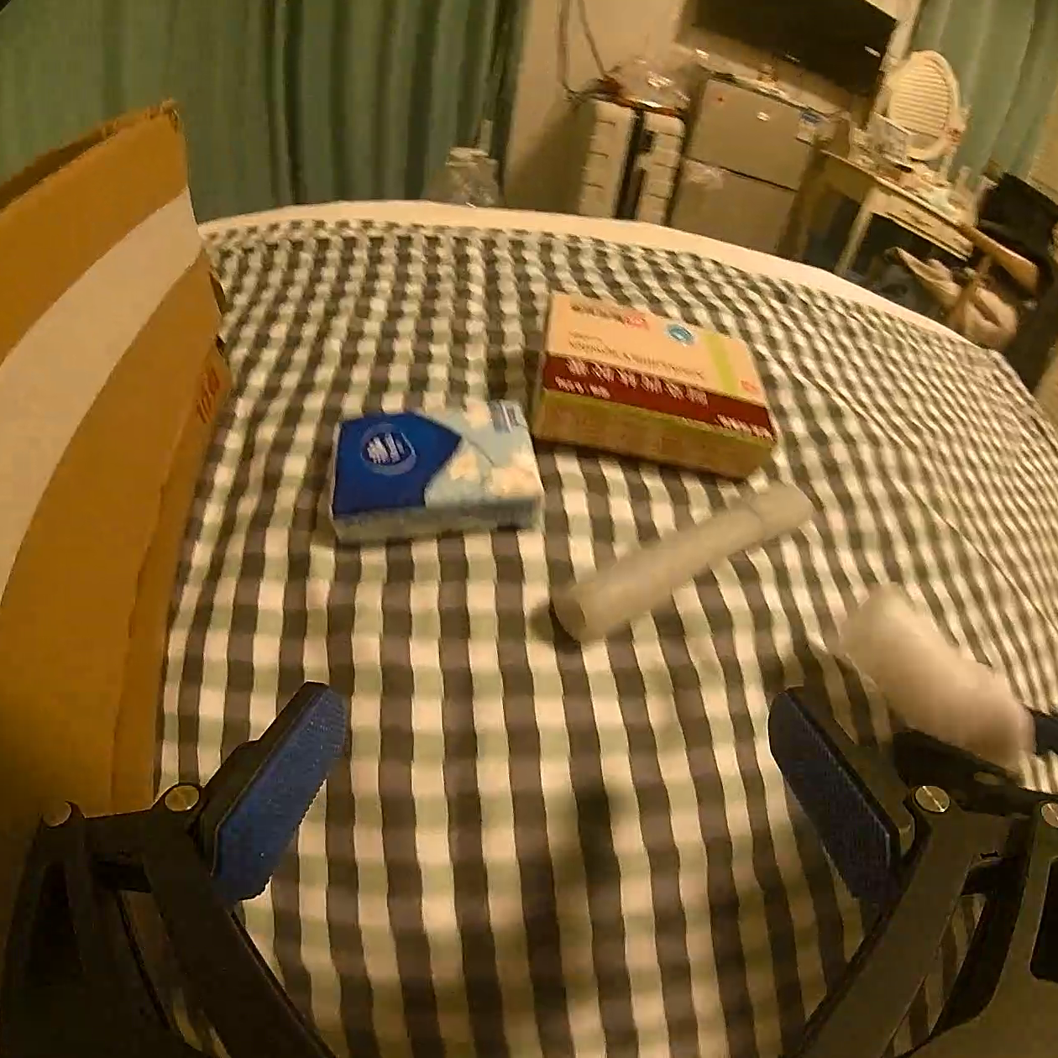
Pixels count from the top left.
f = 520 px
(1) Figure out whether the cardboard box near (x=628, y=381) or the small blue packet is nearer the camera.
Solution: the small blue packet
(2) What would the small blue packet measure tip to tip?
Solution: roughly 70 millimetres
(3) How far apart are the small blue packet near (x=409, y=472) and the cardboard box near (x=628, y=381) in real space, point to point?
Solution: roughly 93 millimetres
(4) Depth estimate for the slim white tube near (x=642, y=578), please.
Solution: roughly 169 millimetres
